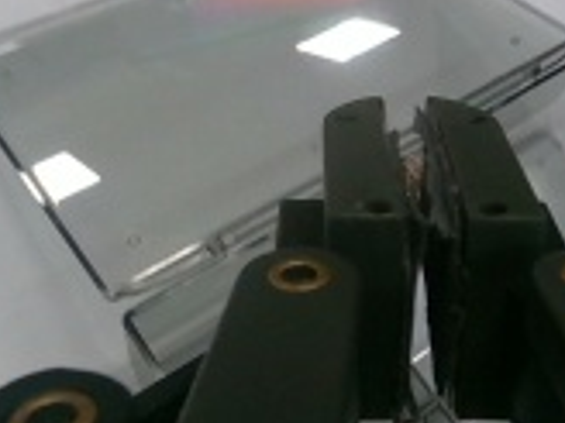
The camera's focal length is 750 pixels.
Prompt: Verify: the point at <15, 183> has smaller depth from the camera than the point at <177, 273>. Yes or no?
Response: No

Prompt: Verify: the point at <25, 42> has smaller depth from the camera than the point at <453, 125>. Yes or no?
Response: No

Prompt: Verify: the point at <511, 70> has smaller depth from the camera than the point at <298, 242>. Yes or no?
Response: No

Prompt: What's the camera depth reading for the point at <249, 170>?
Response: The camera is separated from the point at <249, 170> by 10.2 in.

